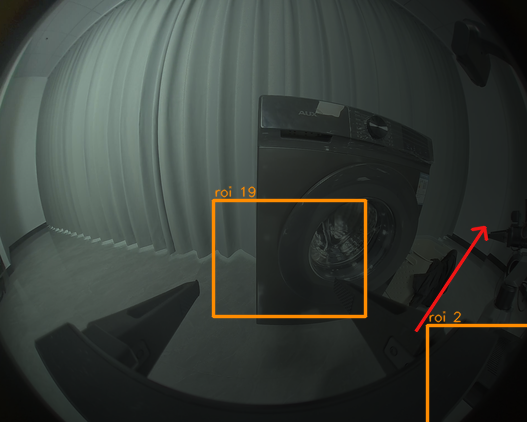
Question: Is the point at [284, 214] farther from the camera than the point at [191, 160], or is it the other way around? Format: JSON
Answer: {"estimate": "point at [191, 160]"}

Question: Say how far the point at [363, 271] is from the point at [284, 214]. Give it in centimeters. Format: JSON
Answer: {"estimate_cm": 37.7}

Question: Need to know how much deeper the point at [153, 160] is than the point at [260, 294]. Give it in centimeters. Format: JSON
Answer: {"estimate_cm": 26.3}

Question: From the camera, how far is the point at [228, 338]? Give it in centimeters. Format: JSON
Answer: {"estimate_cm": 48.5}

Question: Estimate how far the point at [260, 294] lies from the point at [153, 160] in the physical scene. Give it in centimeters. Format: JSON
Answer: {"estimate_cm": 93.9}

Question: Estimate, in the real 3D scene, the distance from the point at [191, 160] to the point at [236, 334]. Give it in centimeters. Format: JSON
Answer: {"estimate_cm": 94.5}

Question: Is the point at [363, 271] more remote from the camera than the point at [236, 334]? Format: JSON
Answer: {"estimate": false}

